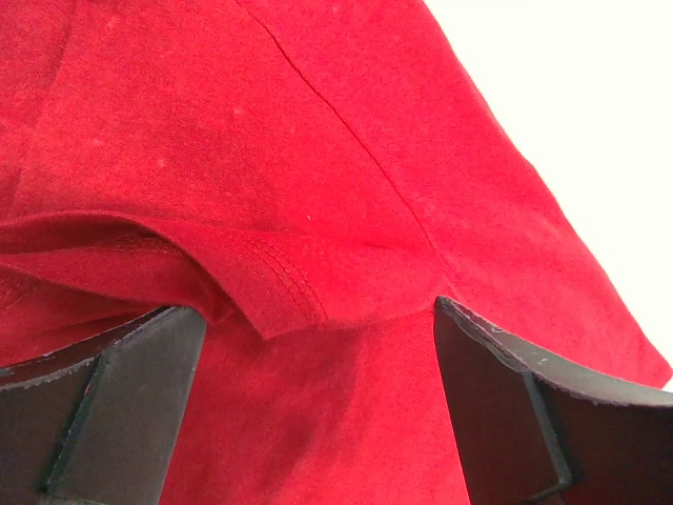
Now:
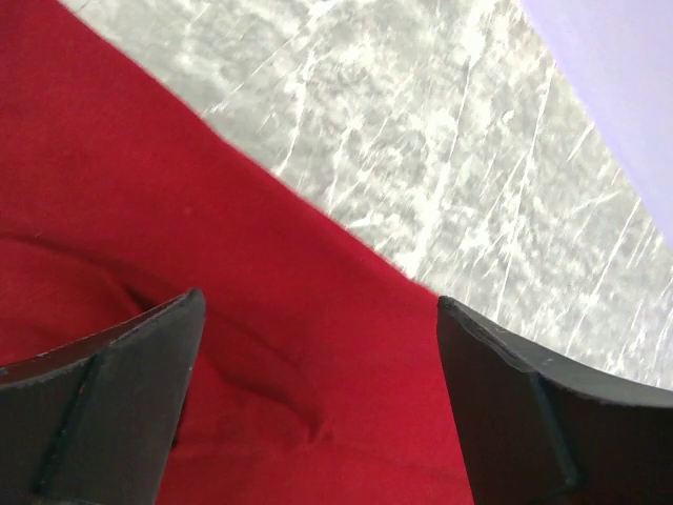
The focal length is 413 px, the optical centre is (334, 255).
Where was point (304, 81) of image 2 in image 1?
out of view
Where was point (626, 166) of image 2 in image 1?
out of view
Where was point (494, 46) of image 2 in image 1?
out of view
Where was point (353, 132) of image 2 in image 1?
out of view
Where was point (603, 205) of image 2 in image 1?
out of view
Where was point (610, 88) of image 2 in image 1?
out of view
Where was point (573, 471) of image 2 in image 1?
on the gripper
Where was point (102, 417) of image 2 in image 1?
on the gripper
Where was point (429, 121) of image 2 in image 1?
out of view
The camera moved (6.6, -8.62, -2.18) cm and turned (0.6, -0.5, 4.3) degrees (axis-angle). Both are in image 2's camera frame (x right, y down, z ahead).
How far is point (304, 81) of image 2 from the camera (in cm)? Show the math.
Match in image 1: out of view, so can't triangulate
Estimated depth: about 24.0 cm
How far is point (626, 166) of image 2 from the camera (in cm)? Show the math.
Match in image 1: out of view, so can't triangulate
Estimated depth: about 47.0 cm
